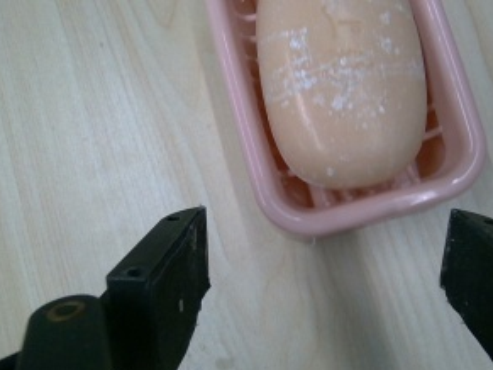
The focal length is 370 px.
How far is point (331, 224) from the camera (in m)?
0.129
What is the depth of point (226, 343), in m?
0.158
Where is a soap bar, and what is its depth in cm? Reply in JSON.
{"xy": [343, 80], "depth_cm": 12.2}
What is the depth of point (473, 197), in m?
0.160
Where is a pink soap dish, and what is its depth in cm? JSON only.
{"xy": [312, 211], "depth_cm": 13.0}
